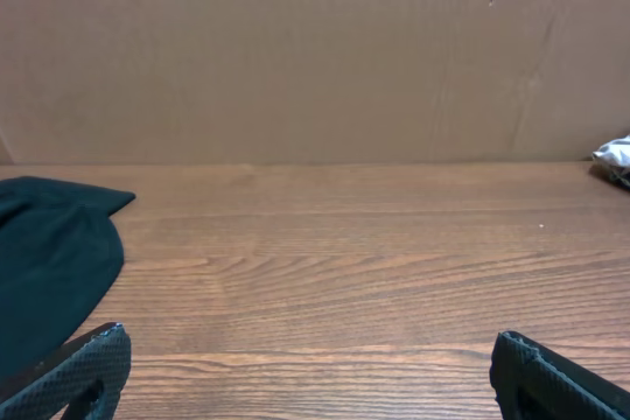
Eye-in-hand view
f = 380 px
Q: How far left or right of the fingertips is the black fabric at column 30, row 251? Reply in plain English.
A: About 28.2 cm to the left, I think.
